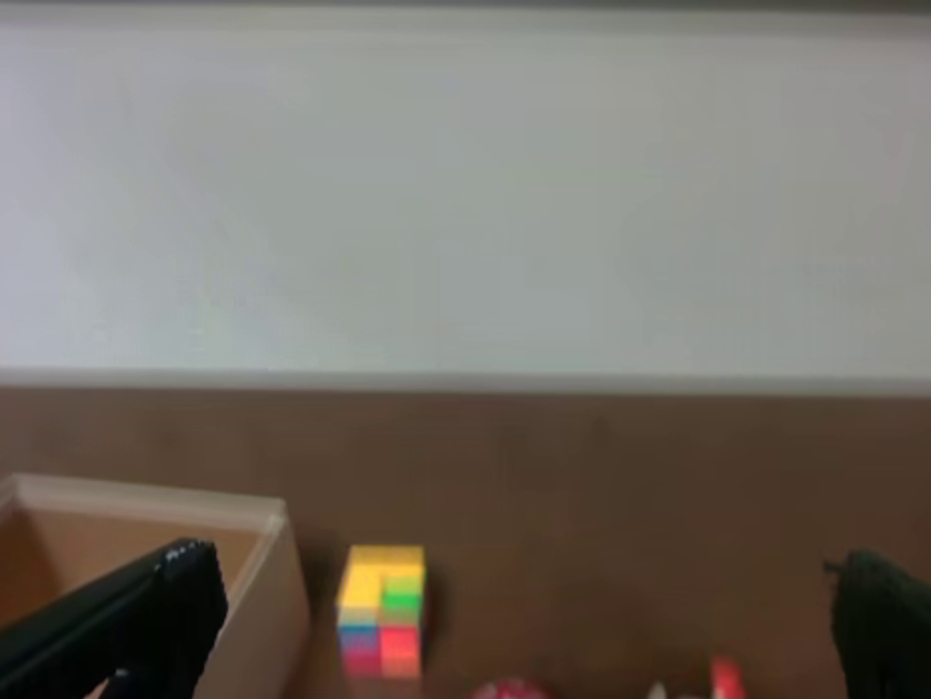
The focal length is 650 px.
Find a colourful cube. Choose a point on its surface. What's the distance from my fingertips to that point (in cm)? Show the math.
Where the fingertips would meet: pixel (517, 596), depth ≈ 9.5 cm
Colourful cube: pixel (379, 593), depth ≈ 40.4 cm
Ahead = object depth − fingertip depth = 40.4 − 9.5 = 30.9 cm
Right of the fingertips ≈ -8.7 cm
Down from the fingertips ≈ 11.2 cm
Distance = √(ahead² + right² + down²) = √(30.9² + (-8.7)² + 11.2²) = 34.0 cm
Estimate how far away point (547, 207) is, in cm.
61.8
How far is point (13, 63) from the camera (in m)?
0.55
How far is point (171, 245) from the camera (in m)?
0.64
